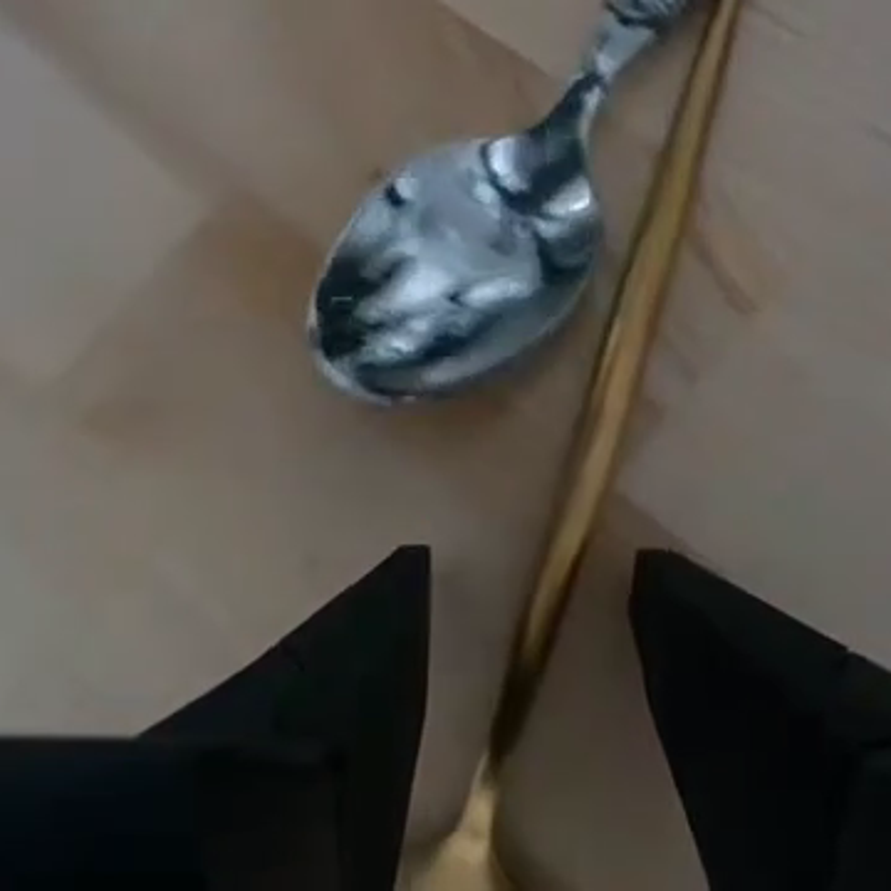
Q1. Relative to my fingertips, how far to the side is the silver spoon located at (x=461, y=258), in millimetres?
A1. 12 mm left.

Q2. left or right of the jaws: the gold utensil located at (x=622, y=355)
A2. Right.

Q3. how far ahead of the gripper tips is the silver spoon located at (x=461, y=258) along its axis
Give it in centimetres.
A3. ~1.3 cm.

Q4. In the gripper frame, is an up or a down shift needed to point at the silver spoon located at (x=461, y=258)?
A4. Up.

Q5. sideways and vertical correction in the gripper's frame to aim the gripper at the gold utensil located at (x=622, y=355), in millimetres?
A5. 11 mm right; 29 mm up.

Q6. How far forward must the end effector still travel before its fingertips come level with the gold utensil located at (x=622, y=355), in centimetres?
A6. ~1.7 cm.

